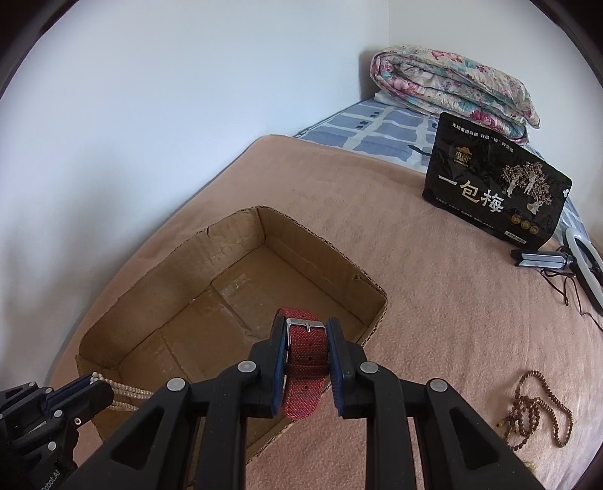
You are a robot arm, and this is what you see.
### What distance is the blanket at <433, 301> from the camera at?
1) 22.0 cm
2) 12.1 cm
1)

### For this image, is the camera closer to the black bag at <494, 188> or not, when compared with the red woven watch strap at <305, 354>?
1) No
2) Yes
1)

### Based on this photo, what's the distance between the black bag at <494, 188> and the blanket at <433, 301>?
1) 9.3 cm
2) 19.4 cm
2)

### distance camera the spot at pixel <274, 405>
1) 6.6 cm
2) 4.6 cm
1)

### ok so the spot at pixel <417, 416> and the spot at pixel <397, 219>, which one is further away from the camera in this shot
1) the spot at pixel <417, 416>
2) the spot at pixel <397, 219>
2)

